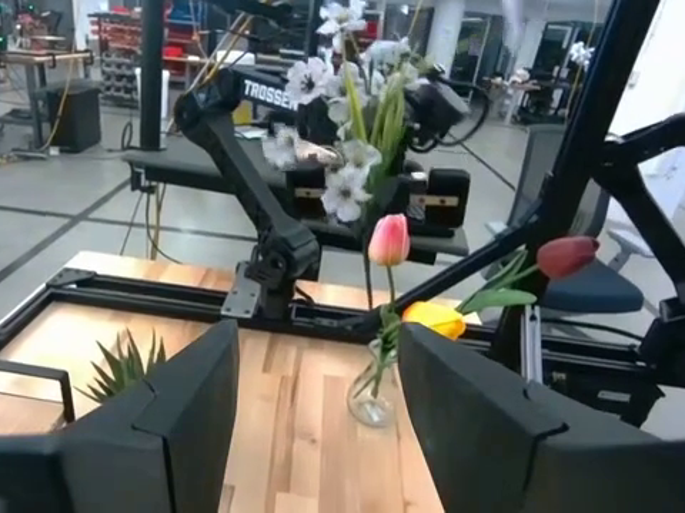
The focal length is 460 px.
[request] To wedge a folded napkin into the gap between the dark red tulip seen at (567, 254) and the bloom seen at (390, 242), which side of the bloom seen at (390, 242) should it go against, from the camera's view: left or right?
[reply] Right.
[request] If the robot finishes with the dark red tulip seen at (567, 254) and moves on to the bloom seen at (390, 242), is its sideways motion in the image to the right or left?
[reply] Left.
